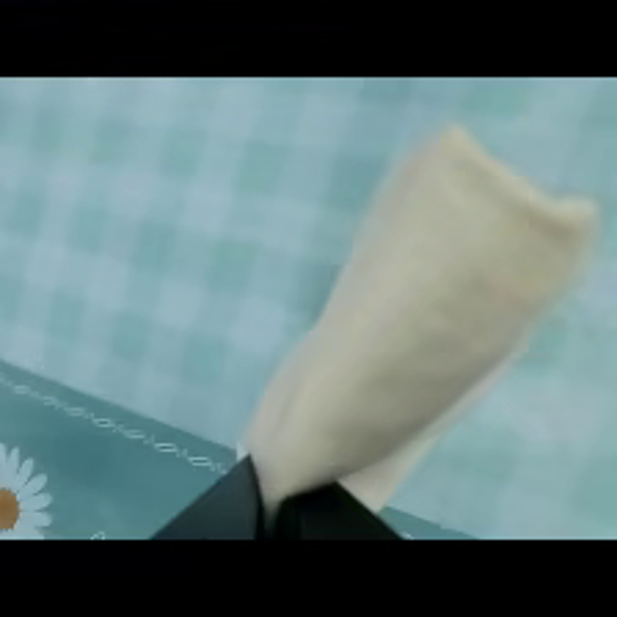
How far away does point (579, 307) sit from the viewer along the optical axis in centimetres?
39.8

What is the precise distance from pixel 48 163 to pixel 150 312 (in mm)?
177

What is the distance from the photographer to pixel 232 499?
0.151 metres

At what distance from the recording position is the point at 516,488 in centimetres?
41.7

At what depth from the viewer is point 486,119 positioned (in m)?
0.421

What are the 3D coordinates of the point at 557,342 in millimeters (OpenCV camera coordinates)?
(185, 0, 404)

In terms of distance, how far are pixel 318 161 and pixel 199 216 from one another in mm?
106

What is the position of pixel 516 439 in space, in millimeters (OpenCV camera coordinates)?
(164, 64, 416)

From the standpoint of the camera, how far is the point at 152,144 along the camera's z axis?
526 mm

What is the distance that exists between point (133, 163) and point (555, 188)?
332 mm

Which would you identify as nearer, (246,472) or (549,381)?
(246,472)

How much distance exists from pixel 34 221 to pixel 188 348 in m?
0.203

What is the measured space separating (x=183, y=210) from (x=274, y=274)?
0.321 feet

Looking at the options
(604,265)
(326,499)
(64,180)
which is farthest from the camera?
(64,180)

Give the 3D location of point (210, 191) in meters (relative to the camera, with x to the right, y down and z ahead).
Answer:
(-0.046, -0.122, 0.507)

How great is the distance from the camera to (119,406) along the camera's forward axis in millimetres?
550

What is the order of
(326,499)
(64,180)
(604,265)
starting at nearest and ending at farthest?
(326,499)
(604,265)
(64,180)

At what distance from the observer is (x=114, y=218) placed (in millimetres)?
546

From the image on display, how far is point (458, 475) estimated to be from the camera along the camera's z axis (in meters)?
0.432

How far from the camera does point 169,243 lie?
52.4cm

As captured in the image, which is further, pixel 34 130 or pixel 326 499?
pixel 34 130

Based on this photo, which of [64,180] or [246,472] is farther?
[64,180]

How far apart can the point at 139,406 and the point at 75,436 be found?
0.240ft
